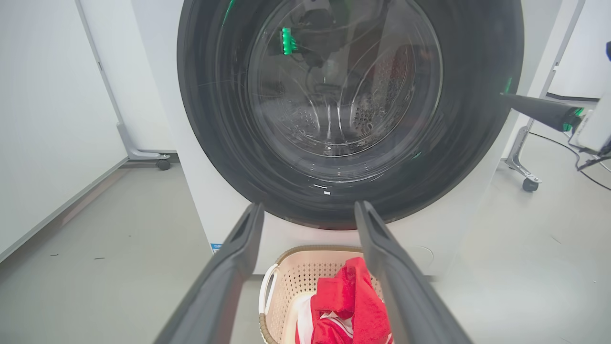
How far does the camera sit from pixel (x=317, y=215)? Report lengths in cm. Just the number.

40.5

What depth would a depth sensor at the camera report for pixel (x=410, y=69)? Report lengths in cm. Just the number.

33.8

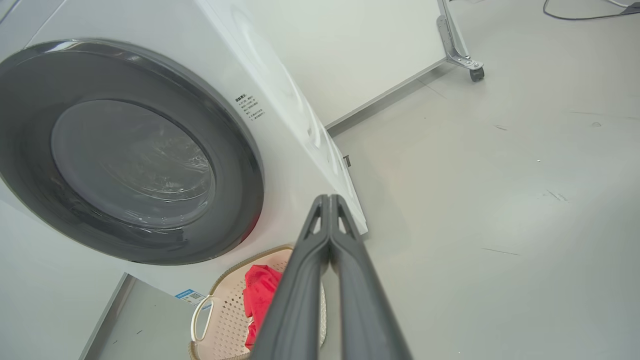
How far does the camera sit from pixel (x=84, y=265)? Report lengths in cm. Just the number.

100.2

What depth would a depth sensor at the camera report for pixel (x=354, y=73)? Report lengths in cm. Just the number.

93.1

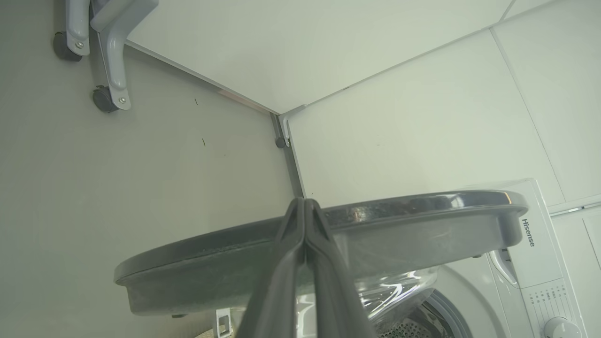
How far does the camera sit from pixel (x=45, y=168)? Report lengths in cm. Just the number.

39.5

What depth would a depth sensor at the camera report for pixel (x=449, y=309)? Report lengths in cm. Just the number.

47.3

